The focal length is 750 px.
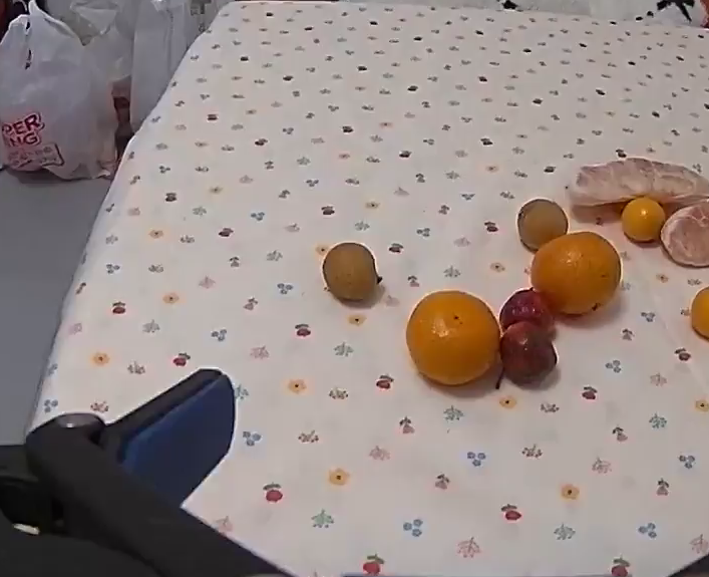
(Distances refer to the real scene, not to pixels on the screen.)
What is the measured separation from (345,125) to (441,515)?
0.278 meters

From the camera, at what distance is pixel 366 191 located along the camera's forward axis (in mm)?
421

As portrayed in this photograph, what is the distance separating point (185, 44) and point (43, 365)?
76.9 cm

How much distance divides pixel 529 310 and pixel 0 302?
1302 mm

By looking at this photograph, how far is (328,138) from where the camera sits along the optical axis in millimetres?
461

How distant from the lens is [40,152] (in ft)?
4.977

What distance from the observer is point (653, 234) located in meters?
0.385

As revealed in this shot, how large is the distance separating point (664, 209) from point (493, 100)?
15.7cm

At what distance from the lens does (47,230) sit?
1523mm

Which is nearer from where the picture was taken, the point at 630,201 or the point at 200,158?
the point at 630,201

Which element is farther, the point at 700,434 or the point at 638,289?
the point at 638,289

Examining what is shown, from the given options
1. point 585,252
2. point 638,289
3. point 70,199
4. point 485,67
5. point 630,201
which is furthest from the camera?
point 70,199

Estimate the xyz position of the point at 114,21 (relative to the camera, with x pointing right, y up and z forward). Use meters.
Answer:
(-0.589, 0.608, 1.636)

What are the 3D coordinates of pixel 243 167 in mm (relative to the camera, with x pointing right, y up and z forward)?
(-67, 70, 434)

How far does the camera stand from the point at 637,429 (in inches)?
11.87

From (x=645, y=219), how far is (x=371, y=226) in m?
0.149

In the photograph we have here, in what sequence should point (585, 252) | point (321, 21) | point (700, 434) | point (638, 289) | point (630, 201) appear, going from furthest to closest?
point (321, 21)
point (630, 201)
point (638, 289)
point (585, 252)
point (700, 434)

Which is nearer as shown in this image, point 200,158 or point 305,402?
point 305,402

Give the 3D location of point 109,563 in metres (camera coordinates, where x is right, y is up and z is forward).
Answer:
(-0.024, -0.027, 0.067)

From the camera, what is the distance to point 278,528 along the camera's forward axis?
0.268m

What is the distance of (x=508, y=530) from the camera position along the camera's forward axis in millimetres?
267

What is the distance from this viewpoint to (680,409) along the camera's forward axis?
30.8 cm

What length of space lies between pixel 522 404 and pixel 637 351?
0.068 metres
